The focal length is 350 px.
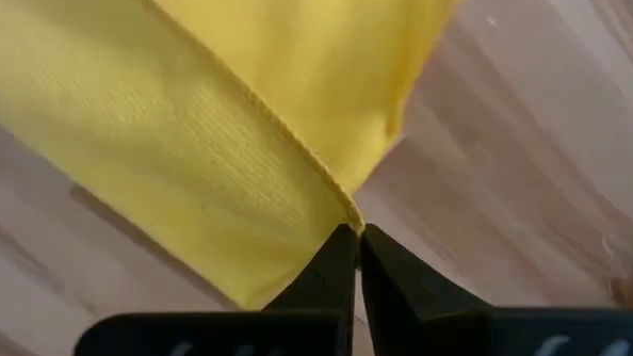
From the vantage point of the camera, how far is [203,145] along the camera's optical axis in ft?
0.456

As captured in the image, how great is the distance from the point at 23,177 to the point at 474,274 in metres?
0.235

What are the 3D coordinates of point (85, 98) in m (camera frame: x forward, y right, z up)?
(0.141, -0.094, 0.032)

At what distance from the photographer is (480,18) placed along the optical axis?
0.157 meters

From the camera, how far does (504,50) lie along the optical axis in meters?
0.161

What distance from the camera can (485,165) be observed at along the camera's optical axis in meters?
0.174

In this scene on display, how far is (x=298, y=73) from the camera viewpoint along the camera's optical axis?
0.504ft

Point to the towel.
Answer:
(345, 210)

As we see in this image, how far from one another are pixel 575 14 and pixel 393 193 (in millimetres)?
120

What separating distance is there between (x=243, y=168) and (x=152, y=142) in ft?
0.129

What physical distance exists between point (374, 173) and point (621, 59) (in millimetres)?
133

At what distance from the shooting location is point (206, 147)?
0.139 m

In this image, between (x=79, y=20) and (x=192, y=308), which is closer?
(x=79, y=20)

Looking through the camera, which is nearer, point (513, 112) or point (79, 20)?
point (79, 20)

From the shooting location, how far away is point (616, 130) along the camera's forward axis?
171mm

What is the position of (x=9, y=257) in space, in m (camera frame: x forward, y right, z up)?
(0.175, -0.154, -0.040)

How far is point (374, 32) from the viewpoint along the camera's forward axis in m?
0.155

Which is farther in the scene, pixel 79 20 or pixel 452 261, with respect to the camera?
pixel 452 261
